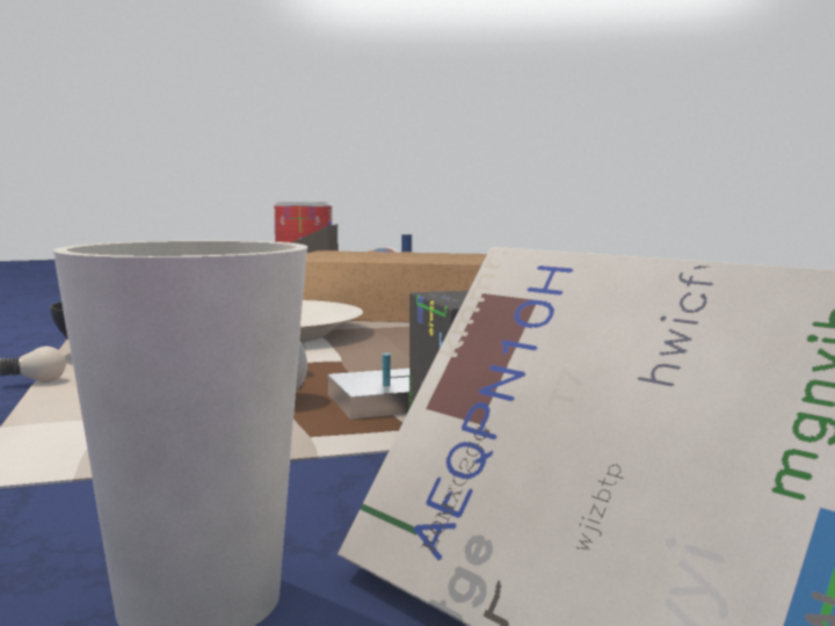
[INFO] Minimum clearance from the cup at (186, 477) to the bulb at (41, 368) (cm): 28 cm
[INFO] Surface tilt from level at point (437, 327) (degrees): 90 degrees
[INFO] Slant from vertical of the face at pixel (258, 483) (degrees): 6 degrees
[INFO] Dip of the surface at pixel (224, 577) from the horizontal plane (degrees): 84 degrees
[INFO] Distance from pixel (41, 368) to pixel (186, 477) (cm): 33 cm
